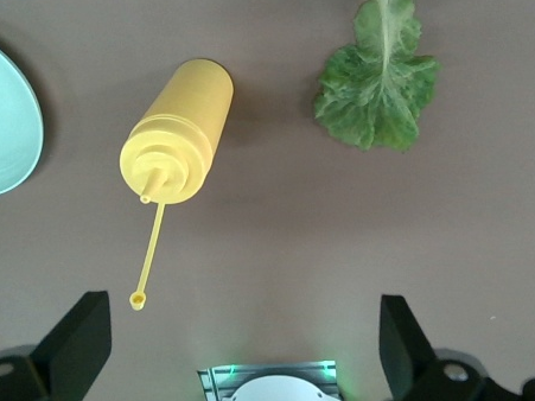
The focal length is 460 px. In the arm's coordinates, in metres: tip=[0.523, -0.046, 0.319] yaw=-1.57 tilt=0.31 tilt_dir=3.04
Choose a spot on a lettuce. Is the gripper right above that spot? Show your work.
Lettuce: at (377, 76)
Spot straight below the gripper: (275, 65)
Offset right in the picture ≈ 0.099 m
Offset up in the picture ≈ -0.007 m
Picture right, in the arm's axes = (cos(yaw), sin(yaw)) = (cos(-1.57), sin(-1.57)) = (0.001, -1.000)
Picture up, in the arm's axes = (-sin(yaw), cos(yaw)) = (1.000, 0.001)
Move = offset right * picture right + offset up * picture up = 0.099 * (0.001, -1.000) + (-0.007) * (1.000, 0.001) = (-0.007, -0.099) m
Target = tip + move = (0.523, -0.046) + (-0.007, -0.099) = (0.516, -0.145) m
Distance to move = sqrt((-0.007)^2 + (-0.099)^2) = 0.099 m
Lined up (within 0.02 m)? 0.099 >= 0.02, so no
